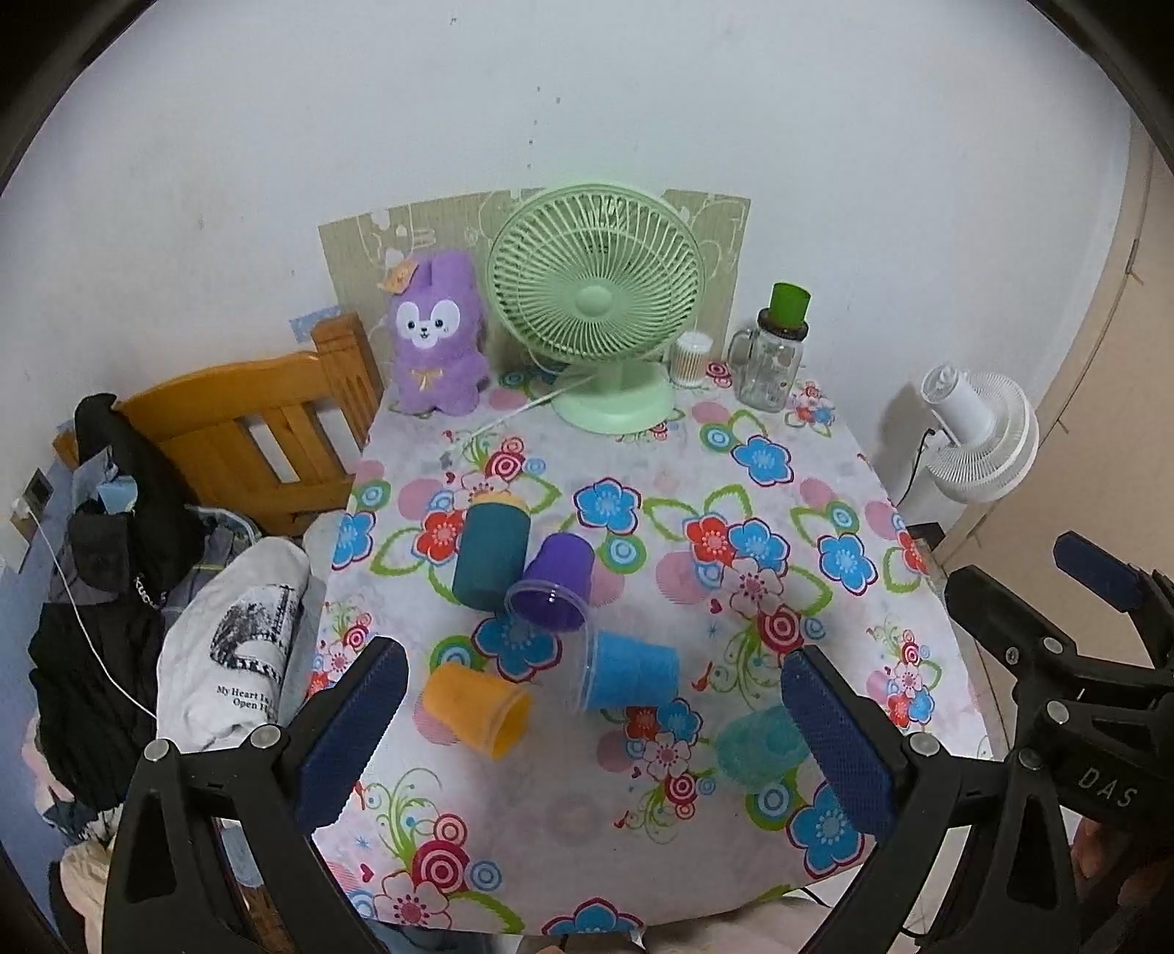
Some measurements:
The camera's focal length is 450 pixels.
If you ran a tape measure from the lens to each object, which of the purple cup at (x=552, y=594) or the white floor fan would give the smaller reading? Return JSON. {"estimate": "the purple cup"}
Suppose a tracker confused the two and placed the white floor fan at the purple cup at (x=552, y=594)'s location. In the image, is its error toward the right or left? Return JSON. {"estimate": "left"}
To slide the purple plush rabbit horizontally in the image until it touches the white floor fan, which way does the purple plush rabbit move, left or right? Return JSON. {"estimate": "right"}
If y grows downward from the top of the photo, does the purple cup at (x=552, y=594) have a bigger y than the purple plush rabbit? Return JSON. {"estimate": "yes"}
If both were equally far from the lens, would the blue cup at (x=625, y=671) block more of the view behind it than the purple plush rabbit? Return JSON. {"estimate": "no"}
